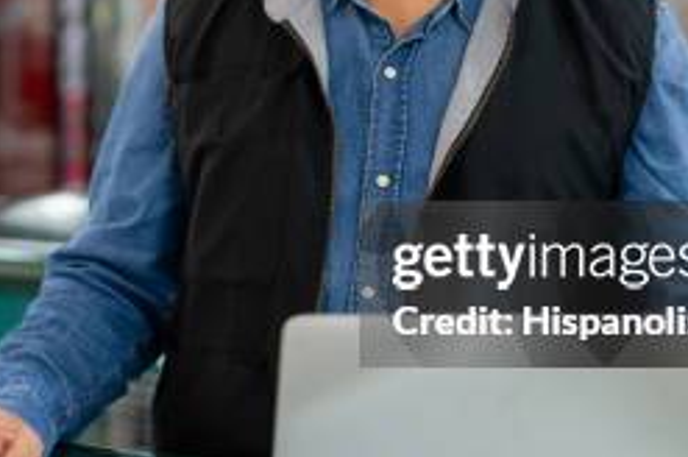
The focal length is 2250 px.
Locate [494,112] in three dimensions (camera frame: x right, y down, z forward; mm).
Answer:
(166, -128, 2488)

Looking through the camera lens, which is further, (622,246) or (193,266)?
(193,266)

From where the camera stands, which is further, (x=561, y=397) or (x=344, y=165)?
(x=344, y=165)

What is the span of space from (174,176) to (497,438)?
905 mm

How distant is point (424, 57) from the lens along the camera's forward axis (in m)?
2.52

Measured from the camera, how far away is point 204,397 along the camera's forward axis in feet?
8.46

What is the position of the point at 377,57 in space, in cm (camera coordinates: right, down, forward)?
(4, -19, 253)

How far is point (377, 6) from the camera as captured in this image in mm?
2540

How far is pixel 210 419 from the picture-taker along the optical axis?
2575mm

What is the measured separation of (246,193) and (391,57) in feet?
0.74

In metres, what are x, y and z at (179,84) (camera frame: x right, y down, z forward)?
(-0.19, -0.17, 2.61)

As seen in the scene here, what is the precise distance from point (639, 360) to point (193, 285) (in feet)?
2.80

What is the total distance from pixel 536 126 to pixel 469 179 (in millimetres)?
94

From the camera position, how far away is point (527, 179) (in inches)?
97.5

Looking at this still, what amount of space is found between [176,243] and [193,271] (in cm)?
8

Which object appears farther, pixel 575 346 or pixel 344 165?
pixel 344 165

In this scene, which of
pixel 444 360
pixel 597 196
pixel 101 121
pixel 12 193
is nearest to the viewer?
pixel 444 360

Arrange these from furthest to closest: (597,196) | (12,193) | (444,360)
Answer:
(12,193), (597,196), (444,360)

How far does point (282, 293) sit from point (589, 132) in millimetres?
386

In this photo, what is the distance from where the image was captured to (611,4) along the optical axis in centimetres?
252

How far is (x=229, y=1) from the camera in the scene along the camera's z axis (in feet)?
8.50

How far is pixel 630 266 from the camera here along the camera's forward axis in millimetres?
1892

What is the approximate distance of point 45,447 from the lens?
237cm
